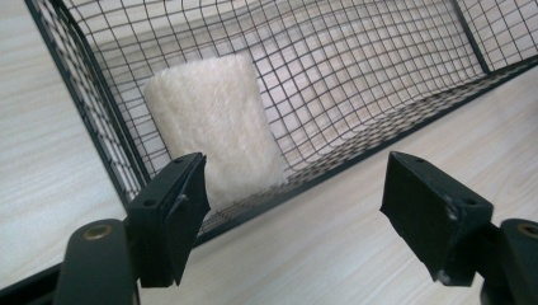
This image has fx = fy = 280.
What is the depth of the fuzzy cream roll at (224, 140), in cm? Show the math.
Physical size: about 7.4 cm
Edge pixels: (190, 62), (248, 195)
Size in the image = sqrt((248 - 190)^2 + (195 - 62)^2) = 145 px
Depth = focal length * physical size / size in the image = 280 * 7.4 / 145 = 14.3 cm
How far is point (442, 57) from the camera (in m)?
0.288
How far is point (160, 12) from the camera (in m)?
0.204
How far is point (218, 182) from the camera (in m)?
0.139
